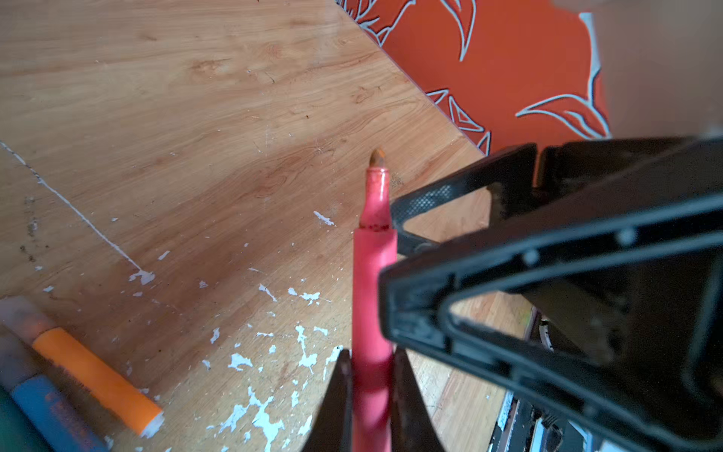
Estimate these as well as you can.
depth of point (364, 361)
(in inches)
approximately 3.2 inches
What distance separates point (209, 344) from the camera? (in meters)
approximately 0.217 meters
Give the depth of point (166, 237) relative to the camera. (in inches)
approximately 9.4 inches
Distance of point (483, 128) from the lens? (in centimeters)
approximately 58.8 centimeters
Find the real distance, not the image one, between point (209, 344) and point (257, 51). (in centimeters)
approximately 39.6 centimeters
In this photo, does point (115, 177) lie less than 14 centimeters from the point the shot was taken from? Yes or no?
no
